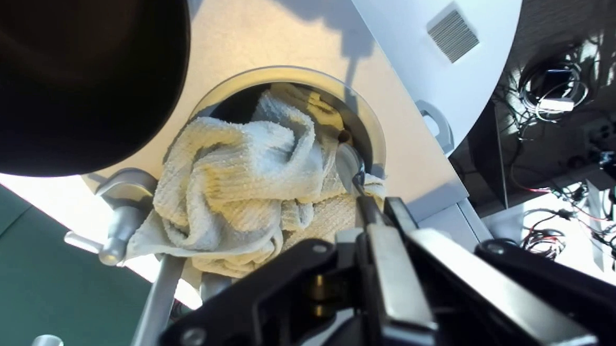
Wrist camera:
1. 10 centimetres — is the towel @ (241,173) closer than that to the camera?
nope
2. Camera-to-sink @ (283,74) range (centimeters)? No need to be exact.
Measured from the camera, the sink @ (283,74) is 27 centimetres away.
3. Range to point (487,70) (centimeters)? No need to be exact.
Seen from the camera, point (487,70) lies at a depth of 75 centimetres.
4. Let me check the distance from the sink @ (283,74) to the towel @ (241,173). (Unit: centimeters) No need to be exact.
Taking depth into account, the sink @ (283,74) and the towel @ (241,173) are 8 centimetres apart.
5. Report the depth value at point (284,70). (Unit: centimeters) No need to be exact.
The camera sees point (284,70) at a depth of 27 centimetres.
6. Okay, point (156,173) versus the black pan @ (72,72): which one's closer to the camera?
In the depth comparison of point (156,173) and the black pan @ (72,72), the closer one is the black pan @ (72,72).
7. How far is it from point (131,302) over to the black pan @ (72,72) (centimeters)? No need to be exact.
From point (131,302) to the black pan @ (72,72) it is 139 centimetres.
